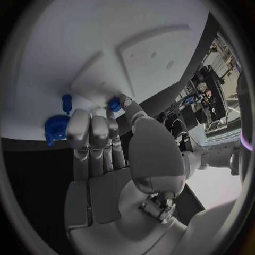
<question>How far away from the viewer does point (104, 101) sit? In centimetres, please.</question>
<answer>12.0 centimetres, roughly.</answer>
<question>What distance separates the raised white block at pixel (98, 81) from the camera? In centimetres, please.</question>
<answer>Depth: 7.9 centimetres.</answer>
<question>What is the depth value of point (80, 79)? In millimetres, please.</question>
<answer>Roughly 62 millimetres.</answer>
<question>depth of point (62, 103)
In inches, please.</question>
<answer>Maybe 2.8 inches.</answer>
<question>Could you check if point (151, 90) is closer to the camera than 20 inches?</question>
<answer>Yes.</answer>
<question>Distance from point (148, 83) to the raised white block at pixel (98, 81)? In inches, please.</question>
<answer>Around 3.9 inches.</answer>
